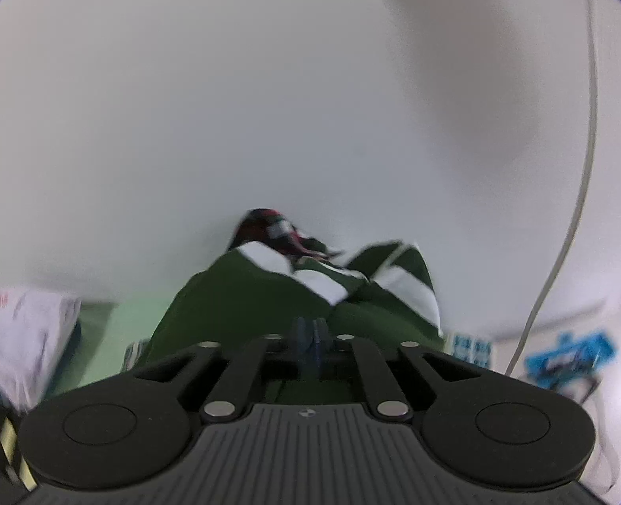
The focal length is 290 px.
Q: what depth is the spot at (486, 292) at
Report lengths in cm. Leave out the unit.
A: 44.1
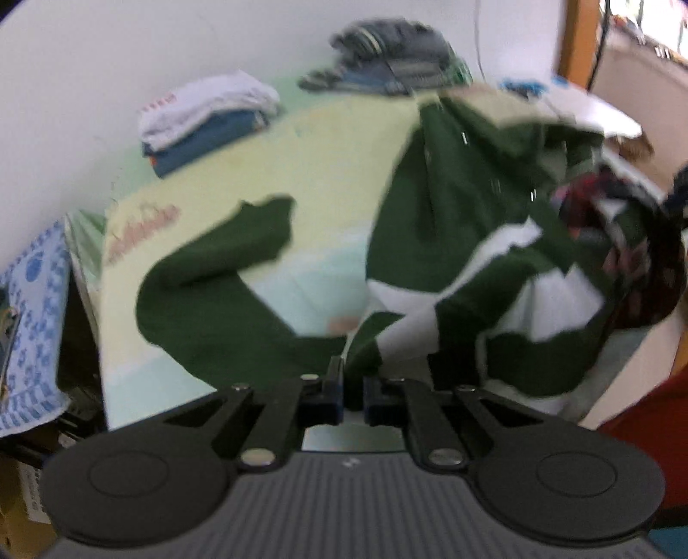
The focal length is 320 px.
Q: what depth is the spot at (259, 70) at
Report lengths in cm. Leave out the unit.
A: 58.0
